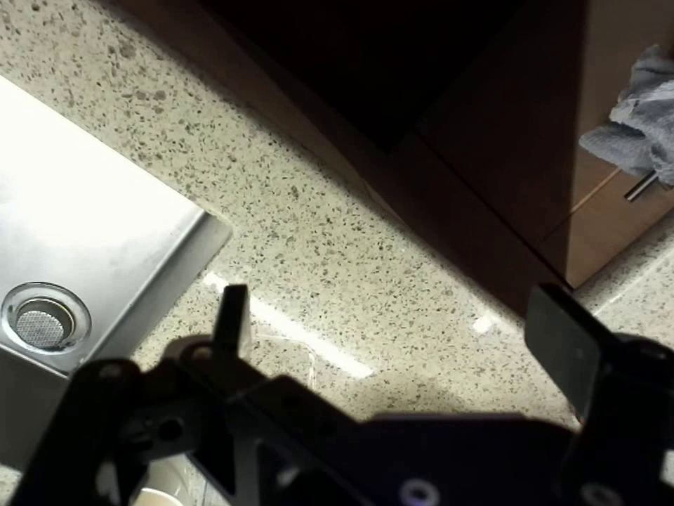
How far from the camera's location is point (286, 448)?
0.275ft

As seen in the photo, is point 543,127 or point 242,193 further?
point 543,127

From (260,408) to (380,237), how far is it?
38.6 cm

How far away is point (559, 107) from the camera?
81.4 centimetres

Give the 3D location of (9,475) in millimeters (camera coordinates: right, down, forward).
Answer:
(-367, 250, 549)

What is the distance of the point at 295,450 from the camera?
3.21 inches

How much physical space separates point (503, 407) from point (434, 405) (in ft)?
0.26

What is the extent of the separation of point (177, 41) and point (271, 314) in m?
0.25

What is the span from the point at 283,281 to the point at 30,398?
15.89 inches

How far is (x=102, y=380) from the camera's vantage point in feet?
0.33

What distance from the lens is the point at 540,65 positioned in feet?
3.04

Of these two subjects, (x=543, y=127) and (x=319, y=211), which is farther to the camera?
(x=543, y=127)

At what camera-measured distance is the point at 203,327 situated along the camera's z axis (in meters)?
0.49

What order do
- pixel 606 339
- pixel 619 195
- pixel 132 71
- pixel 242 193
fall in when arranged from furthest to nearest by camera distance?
pixel 619 195, pixel 242 193, pixel 132 71, pixel 606 339

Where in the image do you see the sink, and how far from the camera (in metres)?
(17, 189), 0.554 metres

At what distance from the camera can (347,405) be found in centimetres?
56.2

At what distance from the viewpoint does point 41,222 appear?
0.58 metres

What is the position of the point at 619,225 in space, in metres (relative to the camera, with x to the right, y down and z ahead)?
(0.309, -0.030, 0.595)
